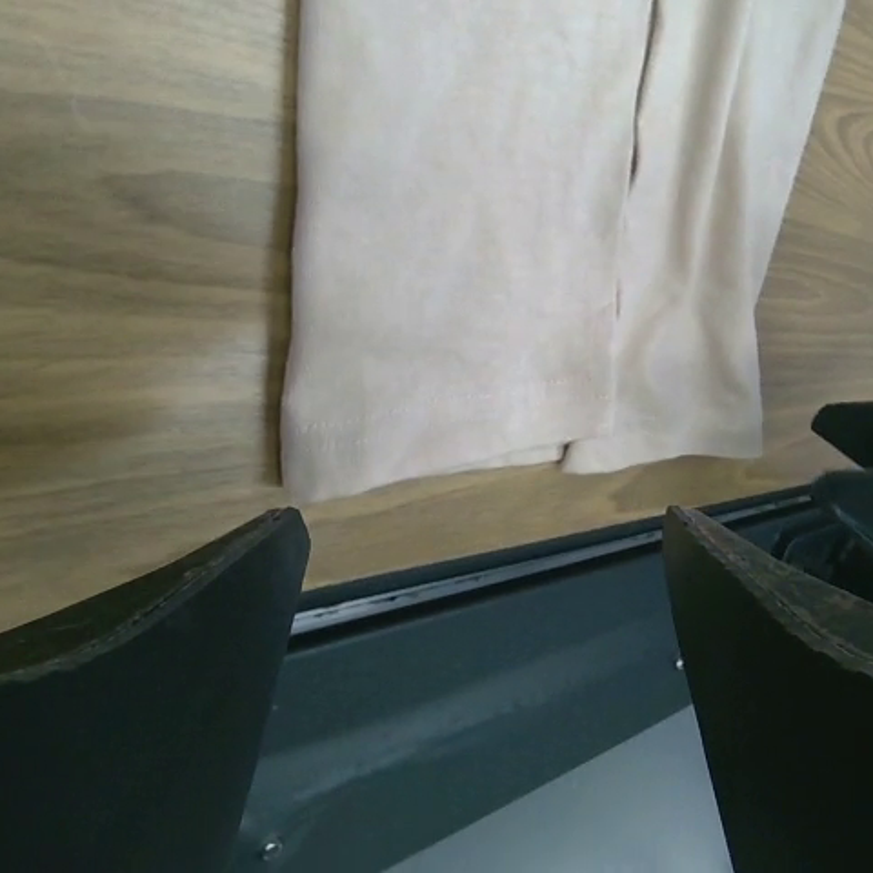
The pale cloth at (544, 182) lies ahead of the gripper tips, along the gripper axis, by 0.113m.
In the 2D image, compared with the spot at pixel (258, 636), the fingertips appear higher.
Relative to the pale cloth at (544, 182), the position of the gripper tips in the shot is lower.
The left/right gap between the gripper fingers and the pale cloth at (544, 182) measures 0.016m to the right.
